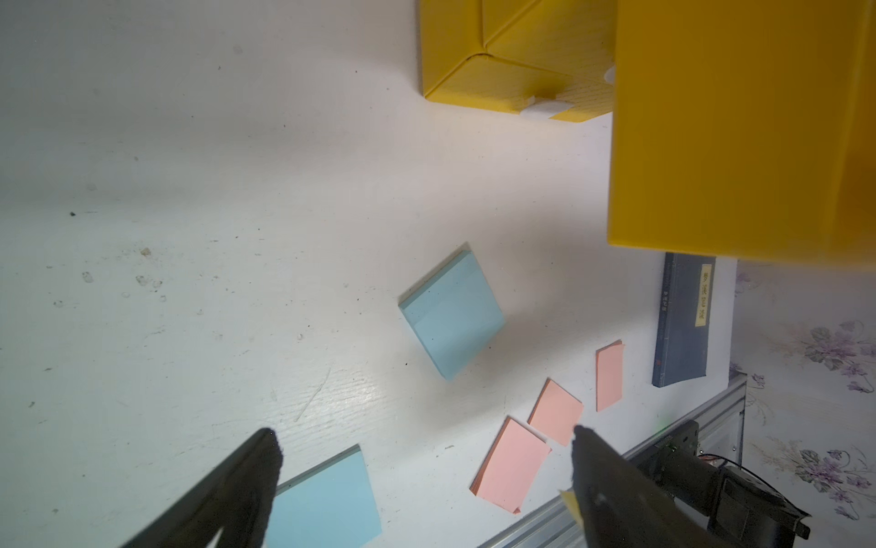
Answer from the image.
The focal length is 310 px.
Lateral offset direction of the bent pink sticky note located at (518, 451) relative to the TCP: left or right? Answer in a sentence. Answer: That's right.
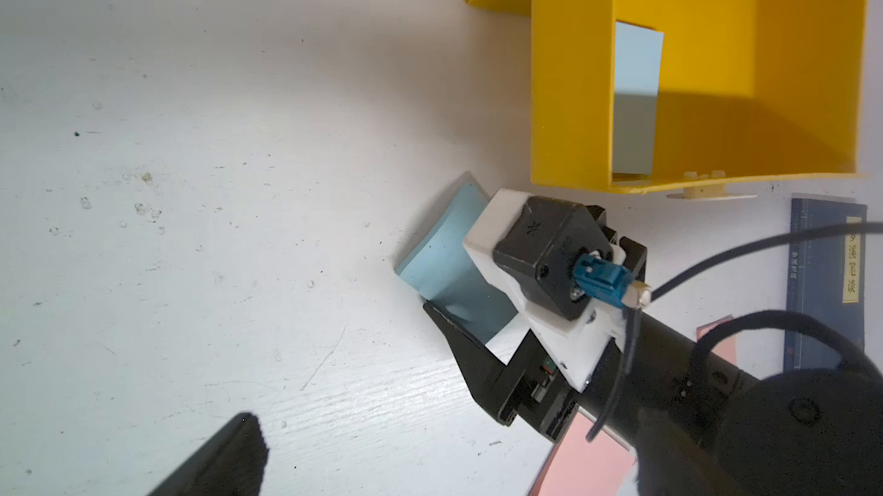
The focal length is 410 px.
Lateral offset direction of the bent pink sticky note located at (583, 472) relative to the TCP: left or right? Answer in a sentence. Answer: That's right.
